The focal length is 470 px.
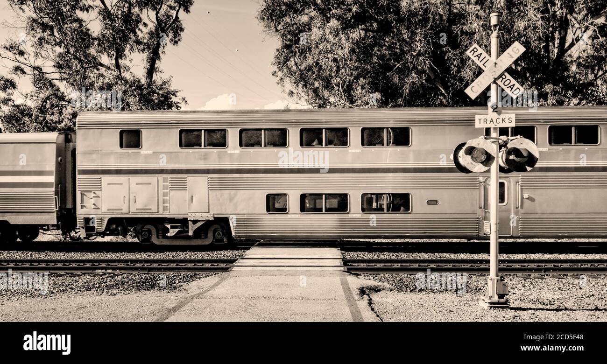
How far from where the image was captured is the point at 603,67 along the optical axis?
1847 cm

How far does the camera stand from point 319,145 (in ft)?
42.3

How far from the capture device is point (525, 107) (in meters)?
12.5

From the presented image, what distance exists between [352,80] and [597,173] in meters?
9.47

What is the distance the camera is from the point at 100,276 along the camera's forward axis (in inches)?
414

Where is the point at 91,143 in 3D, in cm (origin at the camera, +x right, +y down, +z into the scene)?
(-597, -110, 1316)

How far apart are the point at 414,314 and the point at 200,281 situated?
4.74 metres

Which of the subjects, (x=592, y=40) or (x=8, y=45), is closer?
(x=592, y=40)

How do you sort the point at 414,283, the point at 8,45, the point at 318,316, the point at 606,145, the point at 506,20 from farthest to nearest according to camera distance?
the point at 8,45, the point at 506,20, the point at 606,145, the point at 414,283, the point at 318,316

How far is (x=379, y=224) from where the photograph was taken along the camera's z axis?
12688 millimetres

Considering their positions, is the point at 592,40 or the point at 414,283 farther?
the point at 592,40

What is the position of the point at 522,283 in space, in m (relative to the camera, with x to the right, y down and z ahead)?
(4.51, 2.08, 9.62)

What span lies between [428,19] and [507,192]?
8.42 m

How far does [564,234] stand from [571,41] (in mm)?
9891

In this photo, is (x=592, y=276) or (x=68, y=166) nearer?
(x=592, y=276)

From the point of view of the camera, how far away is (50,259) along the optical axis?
11.9m

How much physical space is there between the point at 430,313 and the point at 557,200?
23.4 feet

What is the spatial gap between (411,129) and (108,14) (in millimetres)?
15337

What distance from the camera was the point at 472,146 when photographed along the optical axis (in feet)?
24.5

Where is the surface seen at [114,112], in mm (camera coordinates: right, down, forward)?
(-5356, -1962, 13227)

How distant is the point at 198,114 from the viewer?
13.0m

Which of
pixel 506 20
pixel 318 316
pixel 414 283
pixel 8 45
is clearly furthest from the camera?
pixel 8 45

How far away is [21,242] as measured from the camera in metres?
14.5
